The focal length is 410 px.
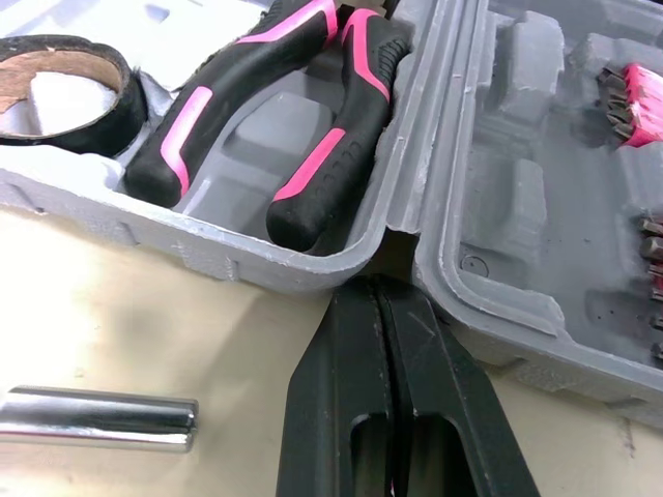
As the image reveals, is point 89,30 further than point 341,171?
Yes

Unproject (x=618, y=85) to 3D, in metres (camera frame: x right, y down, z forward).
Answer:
(0.102, -0.059, 0.146)

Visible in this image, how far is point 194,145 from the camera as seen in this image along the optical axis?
9.7 centimetres

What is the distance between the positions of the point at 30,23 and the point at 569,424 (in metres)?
0.177

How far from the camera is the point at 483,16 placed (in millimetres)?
148

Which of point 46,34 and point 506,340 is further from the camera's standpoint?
point 46,34

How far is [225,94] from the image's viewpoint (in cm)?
10.6

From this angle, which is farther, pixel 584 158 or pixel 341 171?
pixel 584 158

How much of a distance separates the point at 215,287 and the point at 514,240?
3.08 inches

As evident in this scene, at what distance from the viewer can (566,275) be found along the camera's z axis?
0.111 meters

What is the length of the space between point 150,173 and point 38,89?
0.045m

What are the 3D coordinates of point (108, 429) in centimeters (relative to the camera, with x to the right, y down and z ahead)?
(-4.3, 3.4, 7.7)

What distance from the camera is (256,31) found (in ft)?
0.398

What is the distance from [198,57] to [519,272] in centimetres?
10.6

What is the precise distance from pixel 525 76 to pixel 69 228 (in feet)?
0.476

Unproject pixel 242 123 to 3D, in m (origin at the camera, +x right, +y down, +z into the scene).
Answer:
(-0.026, -0.036, 0.117)

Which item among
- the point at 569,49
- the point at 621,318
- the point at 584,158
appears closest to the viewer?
the point at 621,318

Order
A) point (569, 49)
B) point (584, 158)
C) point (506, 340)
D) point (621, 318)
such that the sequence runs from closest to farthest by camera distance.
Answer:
point (506, 340) → point (621, 318) → point (584, 158) → point (569, 49)

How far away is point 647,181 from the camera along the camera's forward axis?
0.122 metres

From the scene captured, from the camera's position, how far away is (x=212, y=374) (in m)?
0.088

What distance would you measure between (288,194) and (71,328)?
56 mm

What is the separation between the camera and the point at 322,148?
10.0 cm

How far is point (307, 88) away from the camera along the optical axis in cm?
13.1
